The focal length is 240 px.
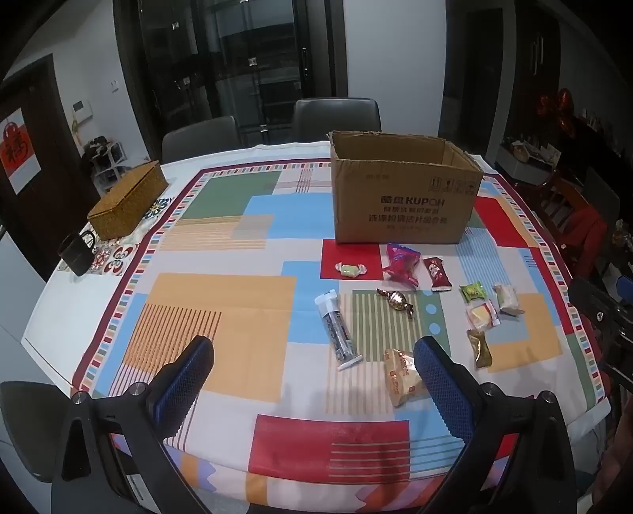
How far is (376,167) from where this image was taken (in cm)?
29.3

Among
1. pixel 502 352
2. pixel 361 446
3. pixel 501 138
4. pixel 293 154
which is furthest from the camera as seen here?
pixel 501 138

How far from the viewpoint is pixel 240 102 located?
51.83 inches

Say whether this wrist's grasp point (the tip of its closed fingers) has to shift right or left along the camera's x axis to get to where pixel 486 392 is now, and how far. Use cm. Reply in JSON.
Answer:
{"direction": "right", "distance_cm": 5.9}

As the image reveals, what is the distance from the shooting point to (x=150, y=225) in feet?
1.687

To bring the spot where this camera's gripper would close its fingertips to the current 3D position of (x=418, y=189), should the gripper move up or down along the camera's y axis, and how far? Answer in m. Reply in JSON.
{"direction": "up", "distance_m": 0.148}

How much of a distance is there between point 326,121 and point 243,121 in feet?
2.874

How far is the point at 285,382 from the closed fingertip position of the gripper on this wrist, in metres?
0.171

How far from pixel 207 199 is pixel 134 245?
217 mm

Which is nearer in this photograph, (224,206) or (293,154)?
(224,206)

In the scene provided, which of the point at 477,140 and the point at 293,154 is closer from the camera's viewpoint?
the point at 293,154

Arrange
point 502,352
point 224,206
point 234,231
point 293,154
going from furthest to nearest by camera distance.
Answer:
point 293,154, point 224,206, point 234,231, point 502,352

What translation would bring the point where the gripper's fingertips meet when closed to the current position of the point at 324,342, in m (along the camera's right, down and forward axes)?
(0.014, 0.057, 0.166)

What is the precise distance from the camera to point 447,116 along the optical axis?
2568 millimetres

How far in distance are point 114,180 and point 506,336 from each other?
7.919 feet

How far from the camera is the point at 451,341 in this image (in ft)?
0.911

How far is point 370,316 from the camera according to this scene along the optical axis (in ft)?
1.034

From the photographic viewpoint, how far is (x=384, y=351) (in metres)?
0.281

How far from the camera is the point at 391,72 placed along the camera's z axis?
0.993 m

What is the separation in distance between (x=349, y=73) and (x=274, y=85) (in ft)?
5.711

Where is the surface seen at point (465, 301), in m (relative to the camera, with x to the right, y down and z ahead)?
(0.227, 0.049, 0.313)

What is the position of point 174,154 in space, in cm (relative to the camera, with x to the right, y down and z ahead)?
(-58.5, -48.4, 81.9)

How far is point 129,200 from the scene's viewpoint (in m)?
0.484

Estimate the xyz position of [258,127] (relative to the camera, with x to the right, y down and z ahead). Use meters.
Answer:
(-0.391, -0.993, 1.476)

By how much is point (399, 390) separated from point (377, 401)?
0.030 m

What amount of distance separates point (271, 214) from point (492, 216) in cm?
49.6

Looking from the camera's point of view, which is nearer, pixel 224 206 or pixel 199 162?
pixel 224 206
